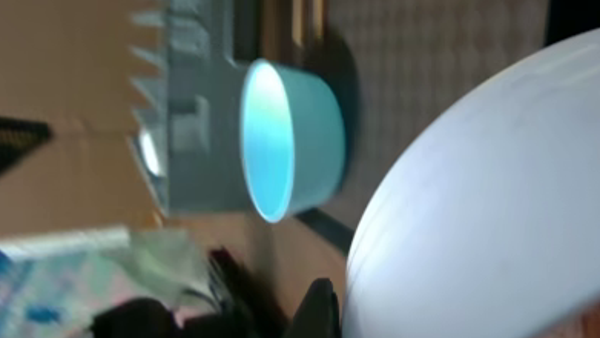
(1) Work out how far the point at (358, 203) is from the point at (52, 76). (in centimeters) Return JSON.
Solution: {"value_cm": 79.5}
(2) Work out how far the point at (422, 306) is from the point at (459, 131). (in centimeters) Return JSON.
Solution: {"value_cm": 2.8}
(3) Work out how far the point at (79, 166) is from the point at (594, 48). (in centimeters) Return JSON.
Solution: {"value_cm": 103.2}
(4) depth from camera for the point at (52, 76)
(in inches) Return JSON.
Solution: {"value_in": 36.9}
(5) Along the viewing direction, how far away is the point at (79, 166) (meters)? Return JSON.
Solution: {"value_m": 0.992}
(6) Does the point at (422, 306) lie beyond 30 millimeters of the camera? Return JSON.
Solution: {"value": true}
